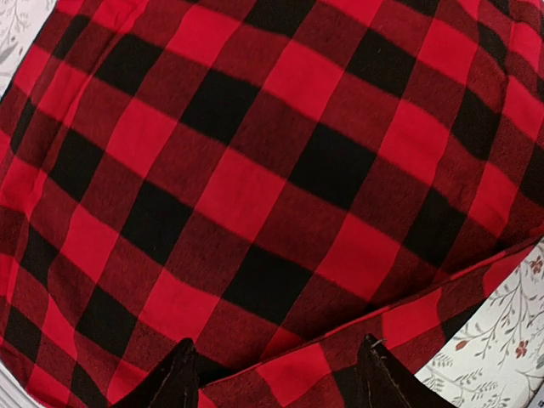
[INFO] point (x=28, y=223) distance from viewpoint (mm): 170
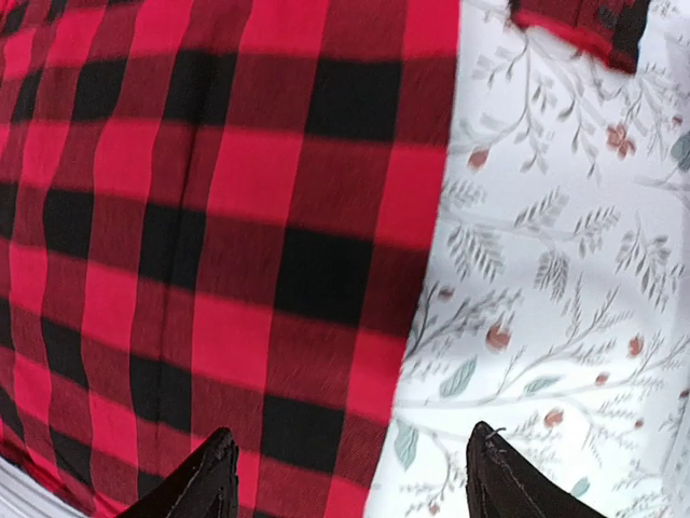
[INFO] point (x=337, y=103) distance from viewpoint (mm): 152
